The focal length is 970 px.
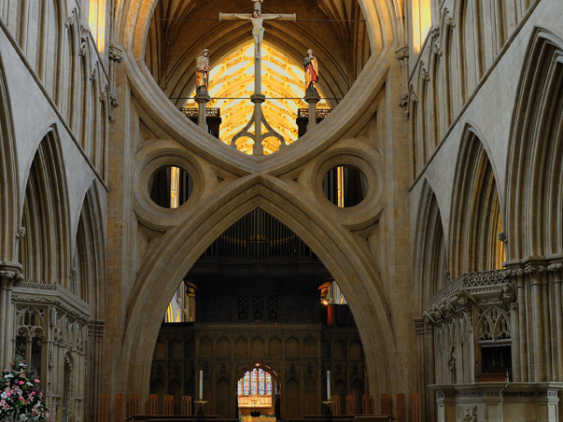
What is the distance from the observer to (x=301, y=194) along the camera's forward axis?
885 inches

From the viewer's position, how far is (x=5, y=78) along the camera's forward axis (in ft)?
43.1

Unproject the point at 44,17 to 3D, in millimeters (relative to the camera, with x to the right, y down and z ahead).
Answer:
(-3877, -3166, 15695)

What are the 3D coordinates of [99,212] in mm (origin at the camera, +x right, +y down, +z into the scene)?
(-3869, 29, 20548)

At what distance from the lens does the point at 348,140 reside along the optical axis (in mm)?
23078

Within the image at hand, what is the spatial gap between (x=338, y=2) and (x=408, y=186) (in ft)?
32.4

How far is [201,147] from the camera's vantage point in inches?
894

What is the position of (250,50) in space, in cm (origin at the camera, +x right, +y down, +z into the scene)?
(-107, -555, 3339)

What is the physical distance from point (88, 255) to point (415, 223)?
7.04 m

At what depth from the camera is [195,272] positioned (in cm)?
2870

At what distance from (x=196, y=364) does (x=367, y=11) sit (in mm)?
10389

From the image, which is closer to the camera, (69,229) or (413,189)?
(69,229)

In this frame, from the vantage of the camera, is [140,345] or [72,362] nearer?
[72,362]

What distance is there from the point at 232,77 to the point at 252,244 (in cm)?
872

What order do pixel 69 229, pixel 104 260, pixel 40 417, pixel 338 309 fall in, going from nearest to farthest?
pixel 40 417 < pixel 69 229 < pixel 104 260 < pixel 338 309

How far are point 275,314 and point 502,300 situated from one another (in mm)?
14245

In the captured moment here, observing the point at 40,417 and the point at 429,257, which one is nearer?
the point at 40,417

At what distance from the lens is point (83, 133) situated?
19.1m

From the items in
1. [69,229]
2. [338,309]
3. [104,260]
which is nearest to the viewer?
[69,229]

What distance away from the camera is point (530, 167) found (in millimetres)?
13779

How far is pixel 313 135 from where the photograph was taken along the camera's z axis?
2301cm

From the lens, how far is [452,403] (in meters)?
11.5

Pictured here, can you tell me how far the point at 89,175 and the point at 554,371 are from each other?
10.1m
